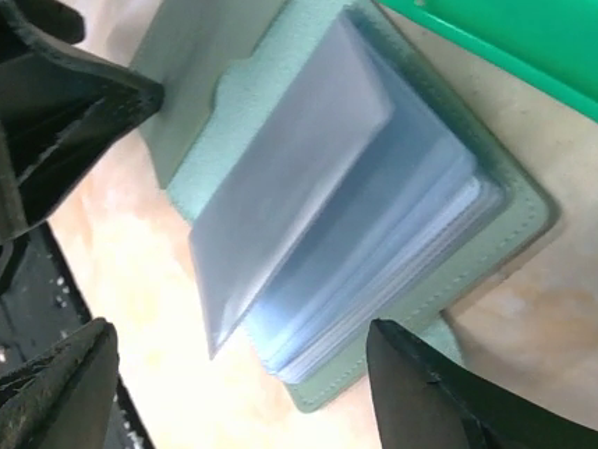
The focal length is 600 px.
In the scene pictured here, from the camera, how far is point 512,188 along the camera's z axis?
15.3 cm

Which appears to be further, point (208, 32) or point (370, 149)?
point (208, 32)

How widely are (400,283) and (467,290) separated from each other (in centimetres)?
1.8

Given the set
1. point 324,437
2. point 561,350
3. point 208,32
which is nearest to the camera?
point 561,350

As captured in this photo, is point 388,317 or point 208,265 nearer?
point 388,317

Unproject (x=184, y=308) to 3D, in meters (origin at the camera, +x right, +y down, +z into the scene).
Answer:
(-0.046, 0.034, 0.241)

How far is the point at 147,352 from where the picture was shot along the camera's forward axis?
0.851 feet

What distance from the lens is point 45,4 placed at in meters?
0.234

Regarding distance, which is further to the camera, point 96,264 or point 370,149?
point 96,264

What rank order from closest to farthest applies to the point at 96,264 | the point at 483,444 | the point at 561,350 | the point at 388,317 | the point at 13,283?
the point at 483,444 < the point at 561,350 < the point at 388,317 < the point at 96,264 < the point at 13,283

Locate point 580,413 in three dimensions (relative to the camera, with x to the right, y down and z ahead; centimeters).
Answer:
(6.7, 4.5, 14.6)

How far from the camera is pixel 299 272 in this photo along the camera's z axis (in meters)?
0.183

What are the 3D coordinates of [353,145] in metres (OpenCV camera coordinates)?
(0.014, -0.020, 0.156)

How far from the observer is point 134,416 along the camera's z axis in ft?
0.884

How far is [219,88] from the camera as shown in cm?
22.0

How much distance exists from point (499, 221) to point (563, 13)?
0.204ft

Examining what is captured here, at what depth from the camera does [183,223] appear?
0.239m

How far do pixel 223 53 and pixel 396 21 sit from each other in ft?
0.231

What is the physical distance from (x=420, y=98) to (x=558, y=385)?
79 mm

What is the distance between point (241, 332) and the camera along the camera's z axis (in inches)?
8.67

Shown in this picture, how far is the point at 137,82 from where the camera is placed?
21.9 centimetres

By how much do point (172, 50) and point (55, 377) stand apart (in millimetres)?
166
